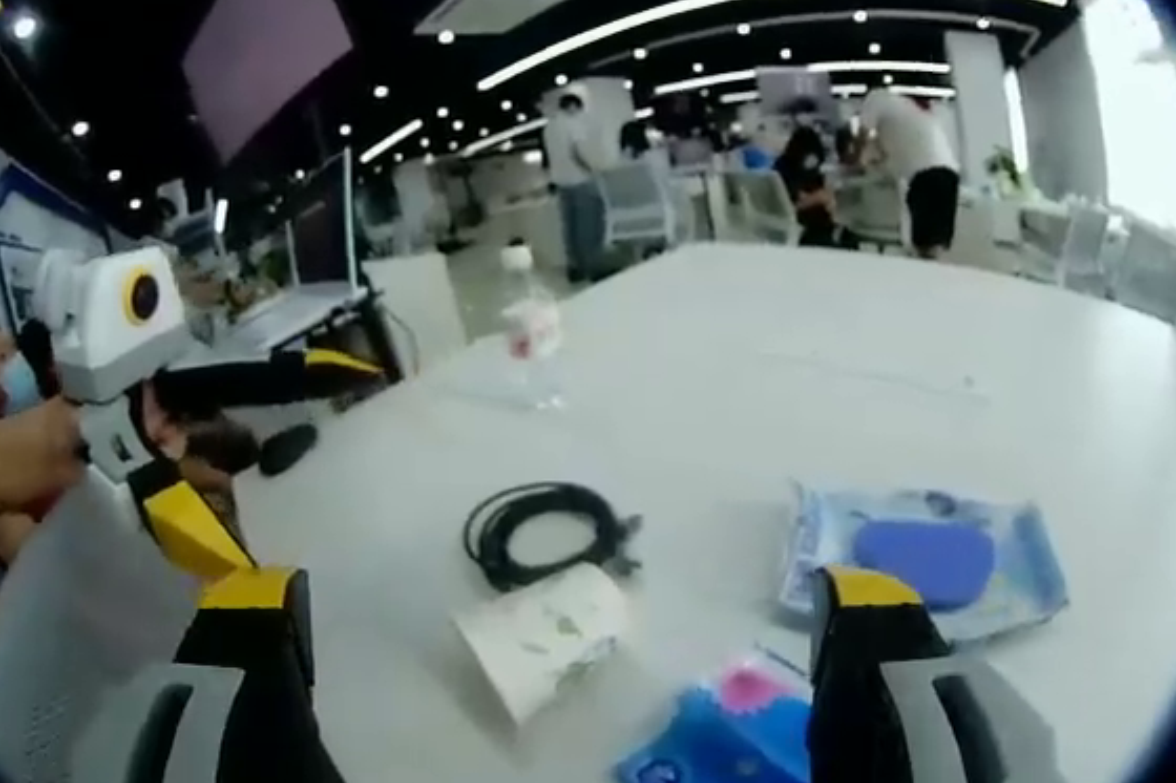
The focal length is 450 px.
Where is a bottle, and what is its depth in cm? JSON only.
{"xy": [530, 311], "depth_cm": 44.8}
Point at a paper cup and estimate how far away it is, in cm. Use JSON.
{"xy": [549, 630], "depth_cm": 18.5}
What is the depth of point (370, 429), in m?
0.540
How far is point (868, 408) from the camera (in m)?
0.355
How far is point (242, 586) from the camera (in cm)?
7.8
